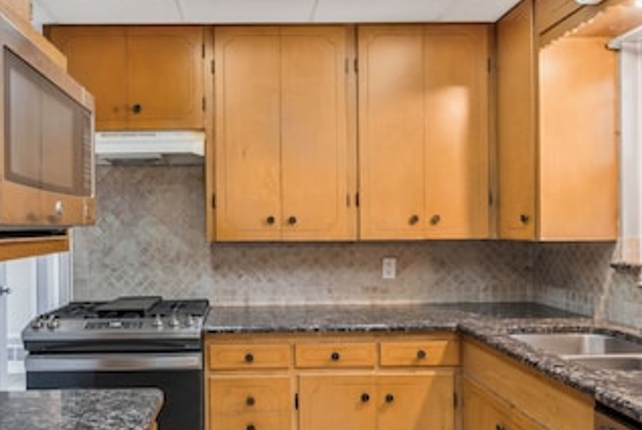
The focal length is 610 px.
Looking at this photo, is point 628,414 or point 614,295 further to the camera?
point 614,295

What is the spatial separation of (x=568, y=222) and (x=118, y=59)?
2193 millimetres

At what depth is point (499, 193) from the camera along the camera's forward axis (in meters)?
3.11

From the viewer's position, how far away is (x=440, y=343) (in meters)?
2.74

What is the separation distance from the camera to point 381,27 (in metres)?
3.07

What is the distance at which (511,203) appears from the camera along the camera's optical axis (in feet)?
9.76

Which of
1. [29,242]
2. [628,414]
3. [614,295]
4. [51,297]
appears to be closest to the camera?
[29,242]

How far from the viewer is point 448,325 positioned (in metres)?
2.72

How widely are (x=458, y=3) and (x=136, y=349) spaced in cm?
209

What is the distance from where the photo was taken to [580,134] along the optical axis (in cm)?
273

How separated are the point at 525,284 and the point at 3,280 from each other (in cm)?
287

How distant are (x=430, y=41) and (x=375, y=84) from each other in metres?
0.34

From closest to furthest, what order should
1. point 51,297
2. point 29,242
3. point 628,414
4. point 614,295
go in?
1. point 29,242
2. point 628,414
3. point 614,295
4. point 51,297

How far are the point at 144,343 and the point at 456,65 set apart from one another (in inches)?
78.9

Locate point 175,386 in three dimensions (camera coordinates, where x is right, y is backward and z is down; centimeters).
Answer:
(-63, -253, 73)

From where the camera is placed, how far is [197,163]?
3188 mm

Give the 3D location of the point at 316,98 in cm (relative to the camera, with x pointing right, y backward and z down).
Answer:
(-3, -302, -57)

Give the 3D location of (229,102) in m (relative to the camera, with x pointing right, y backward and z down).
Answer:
(-0.46, -2.96, -0.55)

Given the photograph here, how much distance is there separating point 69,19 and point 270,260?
1555 millimetres

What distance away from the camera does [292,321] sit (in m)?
2.77

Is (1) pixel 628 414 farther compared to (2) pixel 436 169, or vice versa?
(2) pixel 436 169

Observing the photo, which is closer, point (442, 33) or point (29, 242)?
point (29, 242)

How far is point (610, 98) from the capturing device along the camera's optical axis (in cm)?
273
